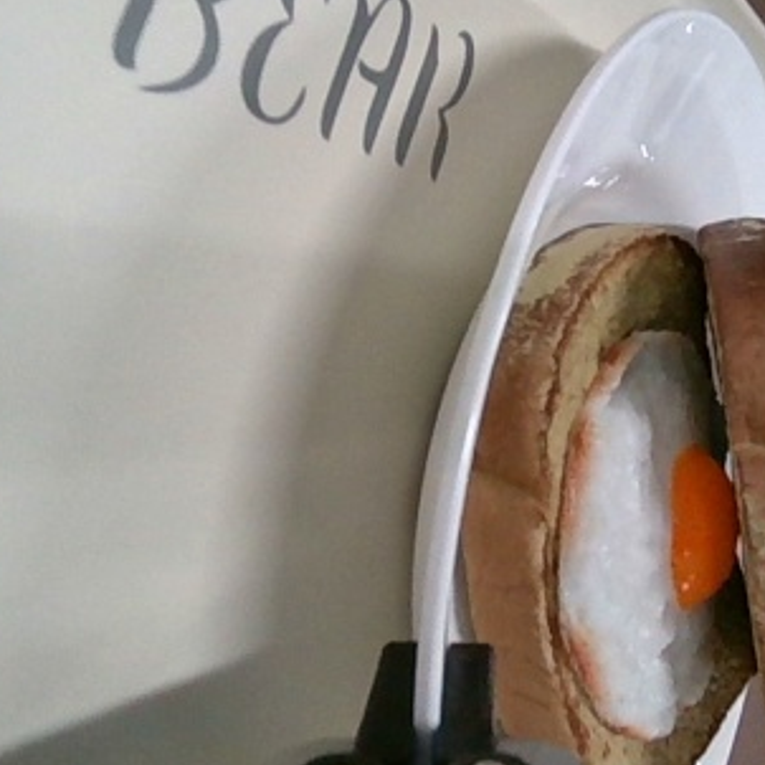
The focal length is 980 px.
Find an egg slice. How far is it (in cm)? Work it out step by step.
Pixel: (649, 507)
Opposite edges: (647, 333), (647, 738)
Span in the image = 738 − 333 = 405 px
Actual span ≈ 8.4 cm
Distance = focal length × actual span / span in the image = 980 × 8.4 / 405 = 20.3 cm
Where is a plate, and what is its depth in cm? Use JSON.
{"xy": [667, 135], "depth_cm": 23.8}
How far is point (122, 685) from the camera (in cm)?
13.3
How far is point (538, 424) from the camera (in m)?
0.178
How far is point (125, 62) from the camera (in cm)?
12.2
